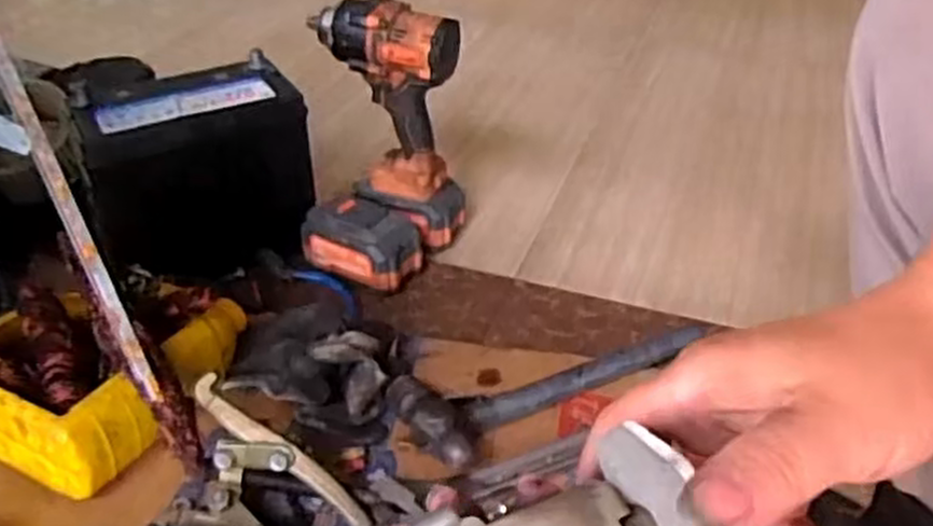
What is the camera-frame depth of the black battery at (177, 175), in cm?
95.3
